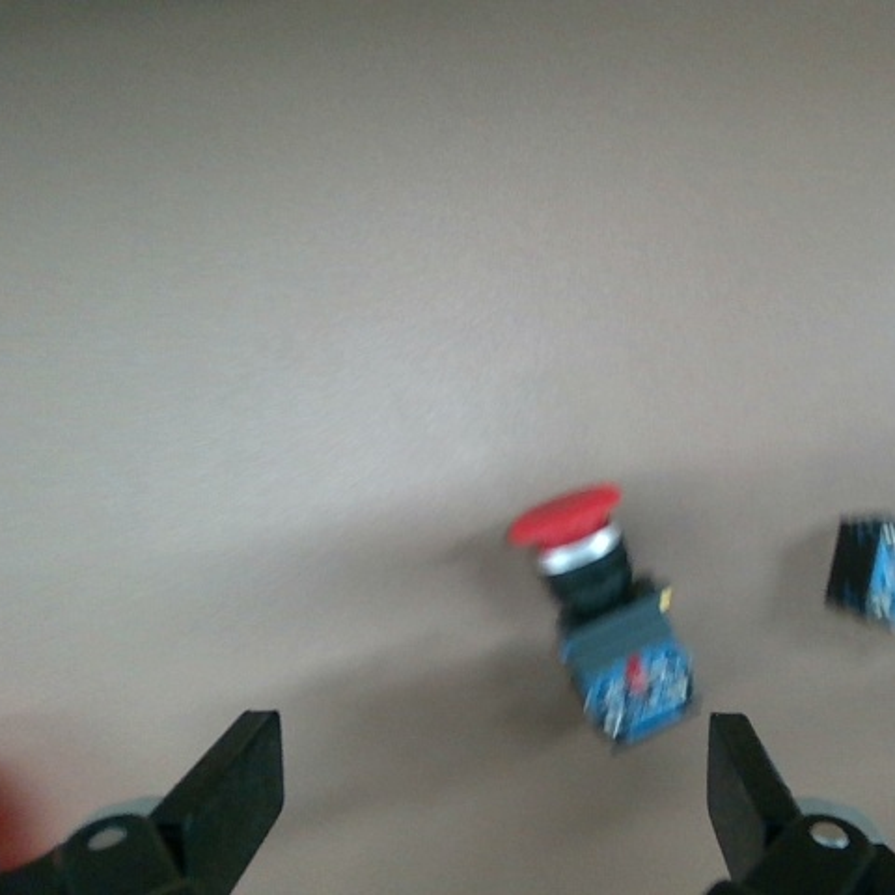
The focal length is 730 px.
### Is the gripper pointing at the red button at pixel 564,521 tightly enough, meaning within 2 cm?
no

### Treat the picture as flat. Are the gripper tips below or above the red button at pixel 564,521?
below

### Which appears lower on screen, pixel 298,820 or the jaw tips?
pixel 298,820

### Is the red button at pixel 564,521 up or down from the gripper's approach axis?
up

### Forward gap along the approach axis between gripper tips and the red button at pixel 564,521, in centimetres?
~7.3 cm

